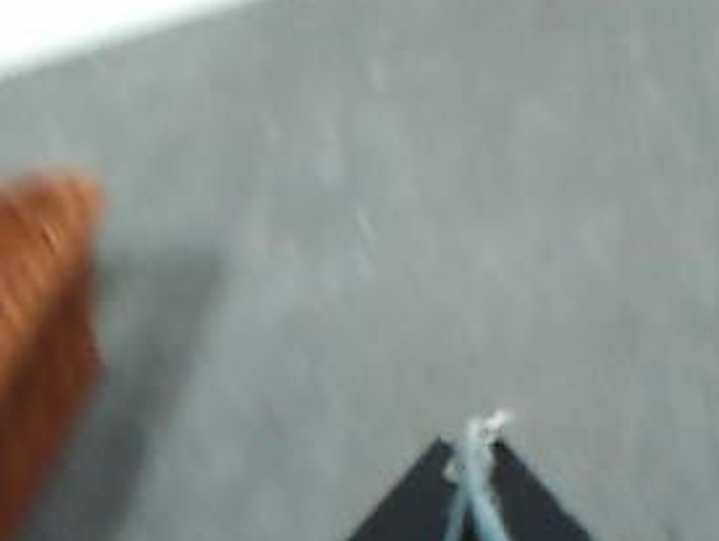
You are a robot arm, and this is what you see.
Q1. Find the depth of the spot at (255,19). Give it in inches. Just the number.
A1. 29.0

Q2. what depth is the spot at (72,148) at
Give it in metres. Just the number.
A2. 0.667

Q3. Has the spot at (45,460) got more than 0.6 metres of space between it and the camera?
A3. no

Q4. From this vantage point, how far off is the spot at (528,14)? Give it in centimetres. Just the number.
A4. 59.5

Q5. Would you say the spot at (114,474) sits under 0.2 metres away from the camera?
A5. no

